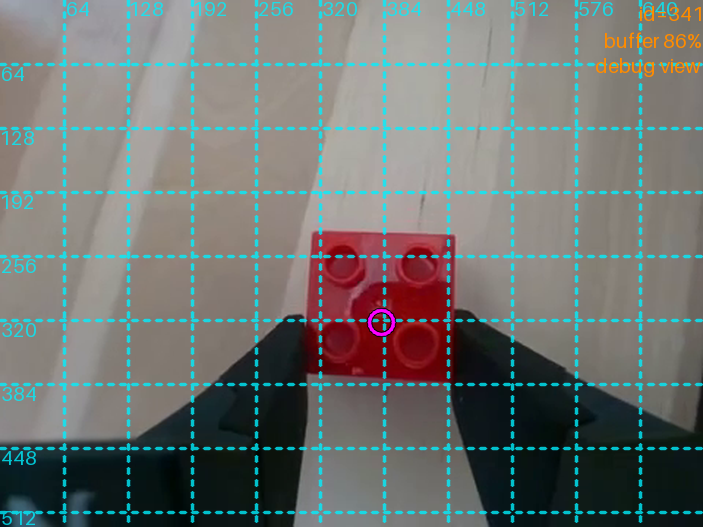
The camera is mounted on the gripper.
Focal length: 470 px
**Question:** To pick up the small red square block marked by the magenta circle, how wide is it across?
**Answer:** About 3.2 cm, judging by the image.

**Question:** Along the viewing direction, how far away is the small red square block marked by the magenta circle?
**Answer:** 10.2 cm from the camera.

